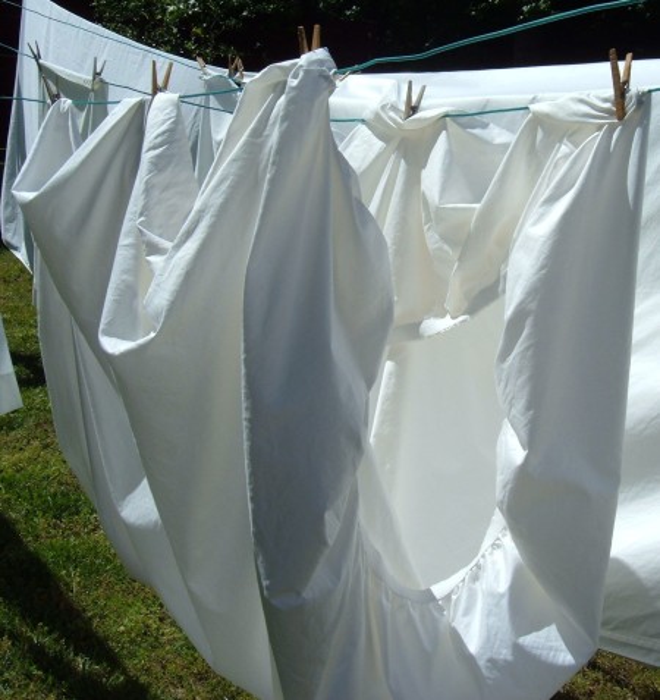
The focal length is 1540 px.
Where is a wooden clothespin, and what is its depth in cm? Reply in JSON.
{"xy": [621, 82], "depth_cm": 171.9}
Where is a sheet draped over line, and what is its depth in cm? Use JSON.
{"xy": [170, 364], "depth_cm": 187.7}
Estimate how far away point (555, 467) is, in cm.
173.5
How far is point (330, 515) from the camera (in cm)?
173.7
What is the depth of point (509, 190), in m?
1.90
